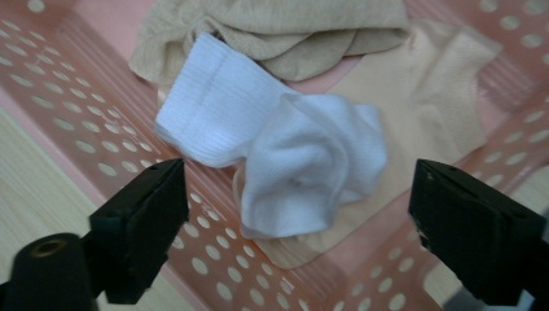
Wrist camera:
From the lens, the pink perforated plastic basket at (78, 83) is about 17.1 centimetres away.
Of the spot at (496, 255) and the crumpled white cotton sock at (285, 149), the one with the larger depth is the crumpled white cotton sock at (285, 149).
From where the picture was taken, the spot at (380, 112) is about 17.7 centimetres away.
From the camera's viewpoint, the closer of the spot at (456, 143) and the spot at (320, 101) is the spot at (320, 101).
